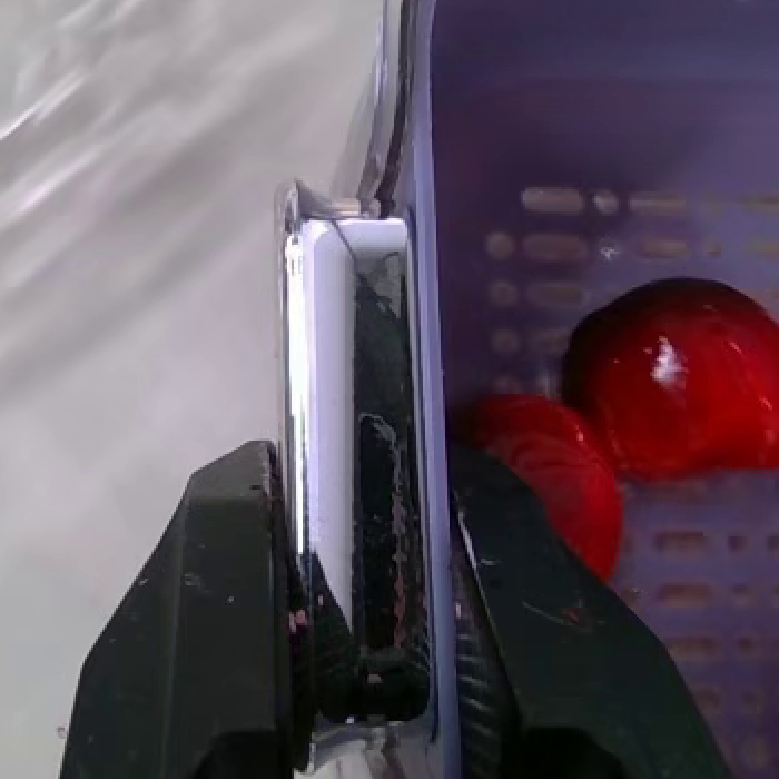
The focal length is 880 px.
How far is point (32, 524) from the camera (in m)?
0.141
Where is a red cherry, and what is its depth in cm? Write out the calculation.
Location: (691, 381)
Edges: (681, 278), (699, 471)
Size in pixels = √((699 - 681)² + (471 - 278)²) = 194 px
Actual size ≈ 2.8 cm
Depth = focal length · actual size / size in pixels = 880 · 2.8 / 194 = 12.7 cm
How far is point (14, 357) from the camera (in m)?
0.145
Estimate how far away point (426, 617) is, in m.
0.068
